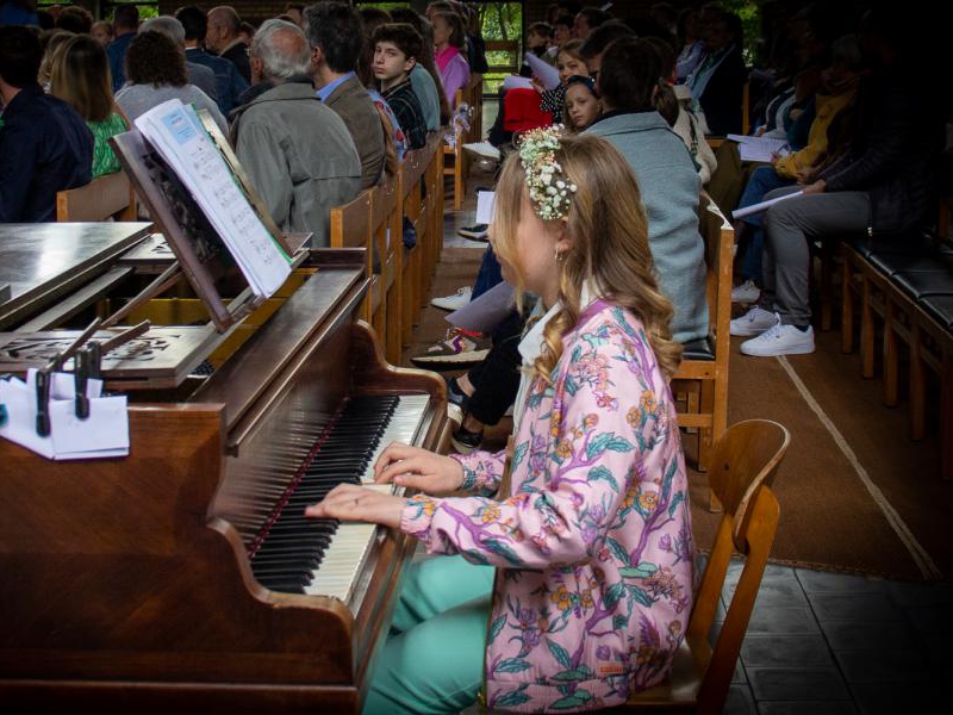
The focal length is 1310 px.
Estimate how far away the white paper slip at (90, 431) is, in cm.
173.1
